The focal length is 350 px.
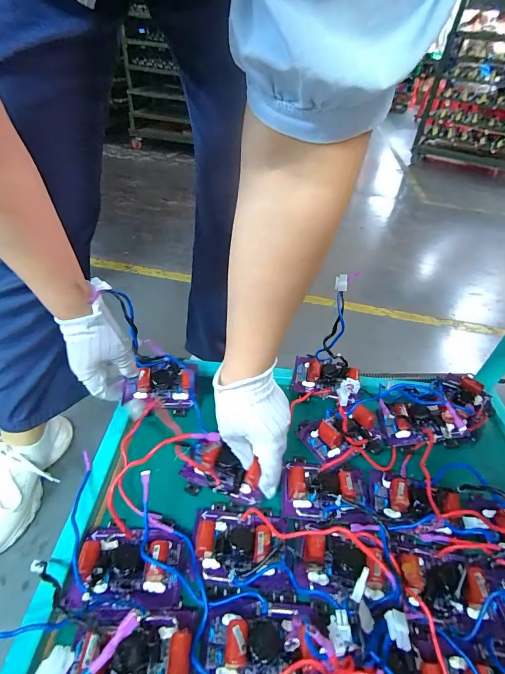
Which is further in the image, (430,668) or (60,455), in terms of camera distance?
(60,455)

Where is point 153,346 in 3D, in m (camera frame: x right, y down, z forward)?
(-0.124, 0.012, 0.431)

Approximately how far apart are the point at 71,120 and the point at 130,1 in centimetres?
14.1

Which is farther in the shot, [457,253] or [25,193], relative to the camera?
[457,253]

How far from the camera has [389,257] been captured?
1864 mm

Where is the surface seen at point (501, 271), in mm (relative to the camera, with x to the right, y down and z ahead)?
(1169, -308, 1624)

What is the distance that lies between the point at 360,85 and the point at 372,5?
3.2 cm

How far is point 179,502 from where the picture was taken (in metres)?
0.385

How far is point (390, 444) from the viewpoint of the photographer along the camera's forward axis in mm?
454

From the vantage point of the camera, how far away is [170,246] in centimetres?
146.3

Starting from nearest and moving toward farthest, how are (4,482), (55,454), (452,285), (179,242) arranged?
(4,482) → (55,454) → (179,242) → (452,285)

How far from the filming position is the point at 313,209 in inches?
9.47

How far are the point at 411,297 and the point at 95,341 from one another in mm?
1683

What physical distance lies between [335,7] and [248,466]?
0.379 meters

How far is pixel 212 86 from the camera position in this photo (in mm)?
434

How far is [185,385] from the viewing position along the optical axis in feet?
1.526

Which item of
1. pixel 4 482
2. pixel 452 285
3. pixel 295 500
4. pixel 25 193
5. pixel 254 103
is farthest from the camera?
pixel 452 285

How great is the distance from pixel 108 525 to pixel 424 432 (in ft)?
1.264

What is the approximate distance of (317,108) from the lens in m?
0.192

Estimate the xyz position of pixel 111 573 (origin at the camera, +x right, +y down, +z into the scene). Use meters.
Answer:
(-0.128, 0.214, 0.313)

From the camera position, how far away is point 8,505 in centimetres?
52.0

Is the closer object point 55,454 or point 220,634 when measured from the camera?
point 220,634

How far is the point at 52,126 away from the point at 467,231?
79.08 inches
